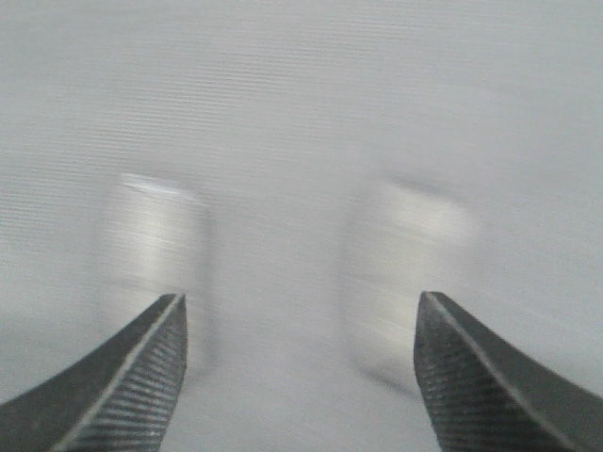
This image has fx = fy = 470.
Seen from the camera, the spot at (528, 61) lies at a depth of 10.5 inches.
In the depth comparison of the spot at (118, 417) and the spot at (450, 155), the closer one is the spot at (118, 417).
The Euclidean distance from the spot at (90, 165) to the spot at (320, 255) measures 5.7 inches.
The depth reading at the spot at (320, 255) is 10.4 inches.
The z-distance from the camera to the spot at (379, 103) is 10.6 inches.
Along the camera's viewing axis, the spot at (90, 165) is 10.9 inches out.
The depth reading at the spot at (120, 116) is 10.9 inches.
